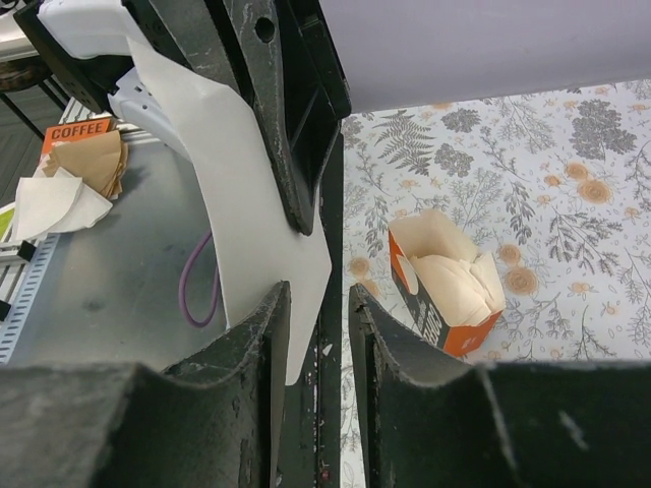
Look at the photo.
Right now, the orange carton @ (437, 263) is 32.9 centimeters from the gripper tips.
